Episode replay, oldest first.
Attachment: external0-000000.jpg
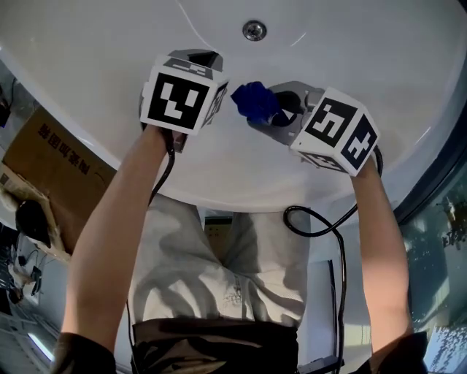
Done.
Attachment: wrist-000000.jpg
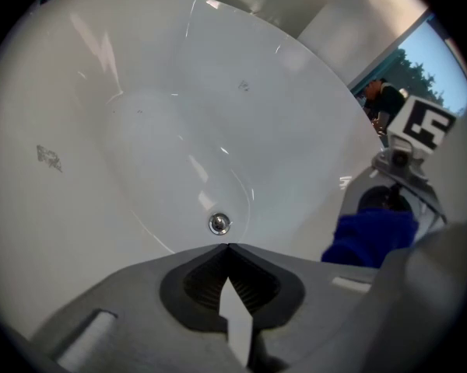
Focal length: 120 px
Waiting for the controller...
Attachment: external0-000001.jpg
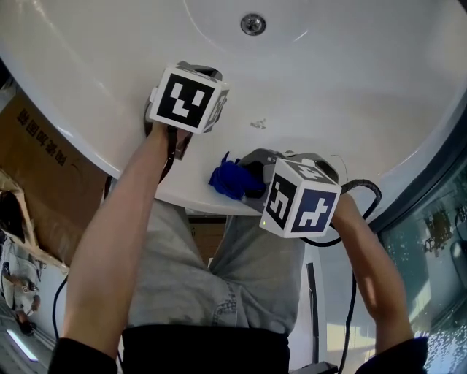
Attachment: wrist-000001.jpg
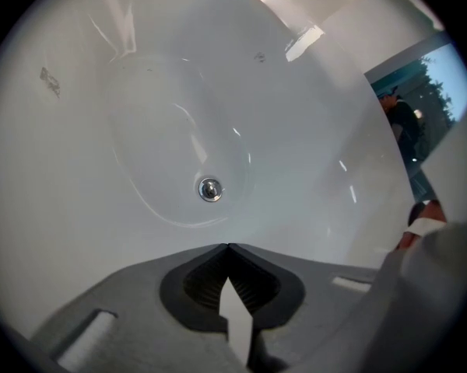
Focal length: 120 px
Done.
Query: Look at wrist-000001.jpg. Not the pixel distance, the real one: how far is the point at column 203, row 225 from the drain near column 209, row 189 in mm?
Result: 97
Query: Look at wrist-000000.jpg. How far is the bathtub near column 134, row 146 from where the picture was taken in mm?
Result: 320
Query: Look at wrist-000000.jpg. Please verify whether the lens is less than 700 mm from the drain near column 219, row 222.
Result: yes
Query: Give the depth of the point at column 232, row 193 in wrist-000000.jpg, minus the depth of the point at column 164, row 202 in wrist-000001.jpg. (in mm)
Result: 102
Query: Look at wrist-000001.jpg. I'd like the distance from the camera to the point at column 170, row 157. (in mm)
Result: 294
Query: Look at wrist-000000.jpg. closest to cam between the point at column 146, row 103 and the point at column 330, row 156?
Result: point at column 330, row 156
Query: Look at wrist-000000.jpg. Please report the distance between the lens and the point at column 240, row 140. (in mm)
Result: 367
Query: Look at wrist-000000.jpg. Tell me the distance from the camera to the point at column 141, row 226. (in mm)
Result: 272
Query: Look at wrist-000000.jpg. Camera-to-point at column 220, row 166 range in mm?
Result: 373
